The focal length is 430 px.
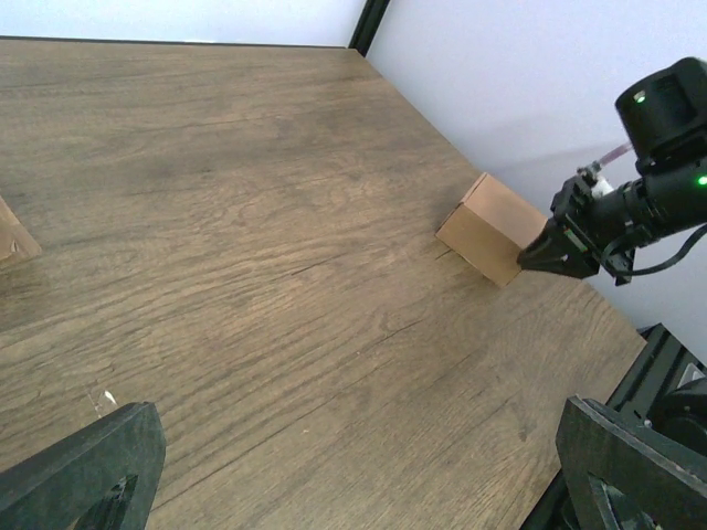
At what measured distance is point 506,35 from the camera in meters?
0.675

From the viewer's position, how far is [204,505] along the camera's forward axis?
0.284 m

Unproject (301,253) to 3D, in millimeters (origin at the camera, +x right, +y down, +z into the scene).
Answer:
(-59, -16, 453)

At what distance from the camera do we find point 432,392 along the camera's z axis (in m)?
0.411

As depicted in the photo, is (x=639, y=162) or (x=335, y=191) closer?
(x=639, y=162)

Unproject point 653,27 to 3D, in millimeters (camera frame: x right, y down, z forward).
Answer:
(376, -308, 545)

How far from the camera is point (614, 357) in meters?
0.554

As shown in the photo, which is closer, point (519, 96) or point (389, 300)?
point (389, 300)

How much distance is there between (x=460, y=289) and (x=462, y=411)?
0.154 metres

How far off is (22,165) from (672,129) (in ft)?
1.828

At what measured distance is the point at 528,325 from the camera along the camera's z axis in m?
0.527

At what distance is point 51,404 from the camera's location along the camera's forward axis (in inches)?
11.17

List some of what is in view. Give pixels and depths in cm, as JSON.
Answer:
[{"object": "box", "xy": [487, 226], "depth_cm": 51.5}, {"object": "wooden table", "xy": [276, 221], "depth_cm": 46.8}, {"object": "pale wall", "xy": [509, 77], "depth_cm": 68.9}]

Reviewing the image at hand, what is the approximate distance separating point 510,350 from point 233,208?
1.123 ft

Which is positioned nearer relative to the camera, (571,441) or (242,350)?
(571,441)

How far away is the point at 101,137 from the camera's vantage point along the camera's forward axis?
0.443 metres

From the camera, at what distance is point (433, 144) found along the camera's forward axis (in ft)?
2.341

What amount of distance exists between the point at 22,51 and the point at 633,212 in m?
0.646
